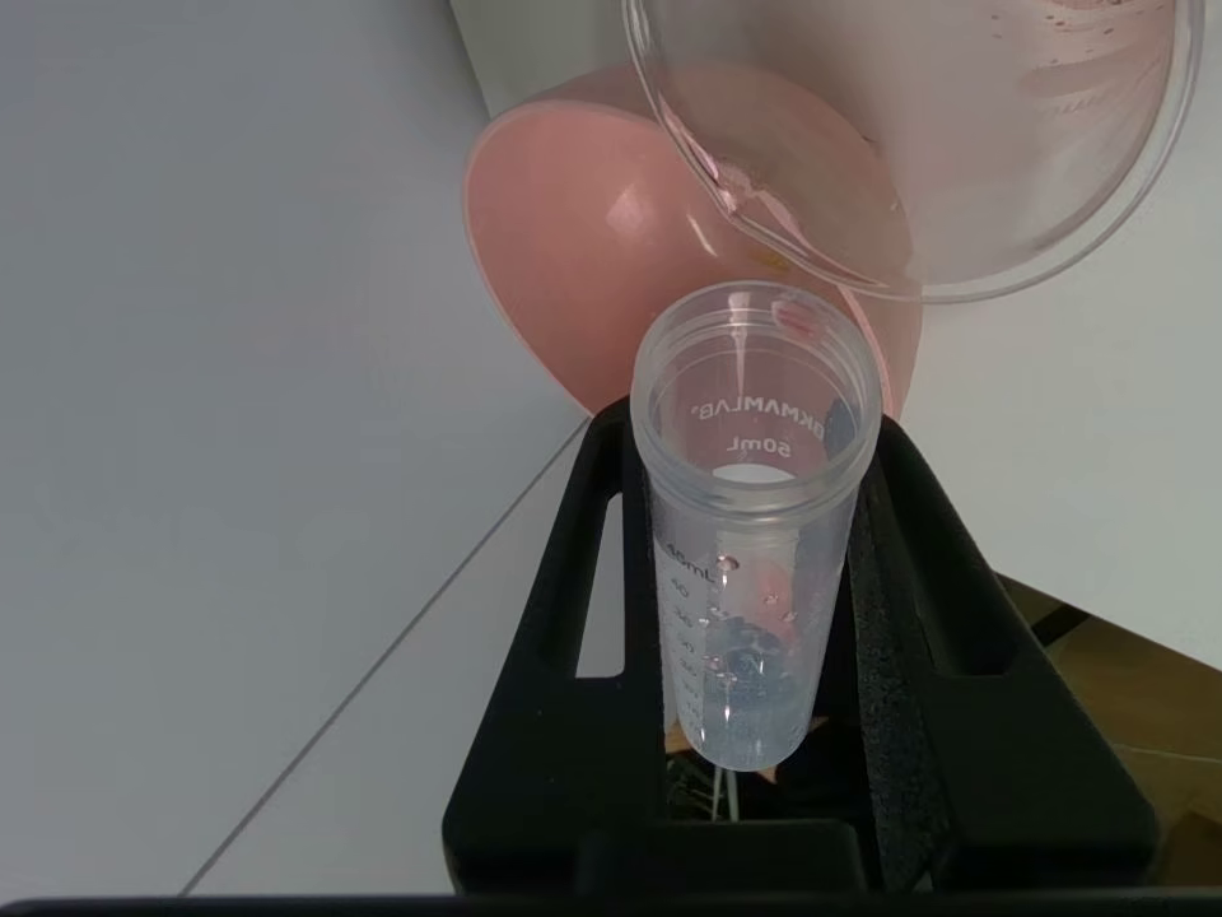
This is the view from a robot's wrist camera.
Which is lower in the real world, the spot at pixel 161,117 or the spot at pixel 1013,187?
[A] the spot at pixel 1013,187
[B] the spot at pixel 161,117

A

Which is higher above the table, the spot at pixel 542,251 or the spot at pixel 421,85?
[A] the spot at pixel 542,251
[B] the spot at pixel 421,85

A

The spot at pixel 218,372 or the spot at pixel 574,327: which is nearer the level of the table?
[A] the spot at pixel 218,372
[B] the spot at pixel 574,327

B

